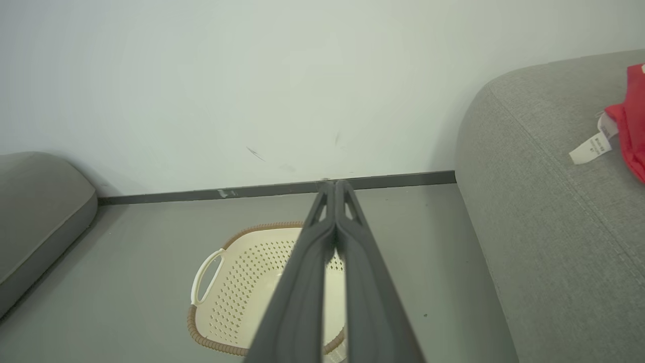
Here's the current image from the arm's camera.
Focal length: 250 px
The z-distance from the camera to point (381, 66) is 0.512 m.
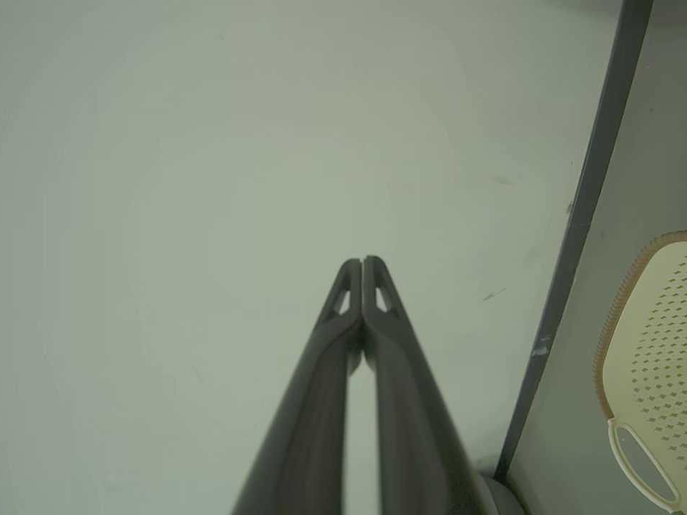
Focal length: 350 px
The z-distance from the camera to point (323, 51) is 0.447 m.
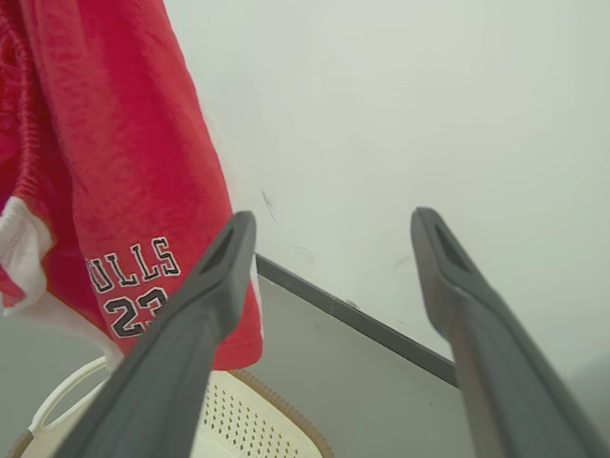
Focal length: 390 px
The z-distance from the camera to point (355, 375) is 0.663 m.
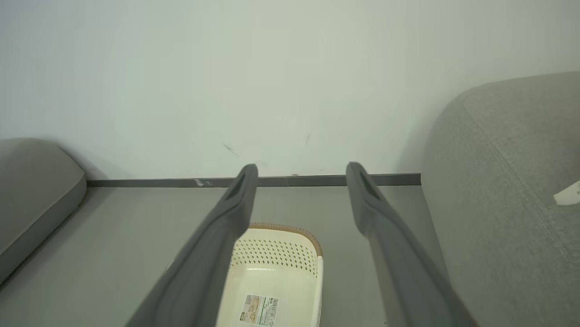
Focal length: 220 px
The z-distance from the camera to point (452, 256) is 0.337 m.
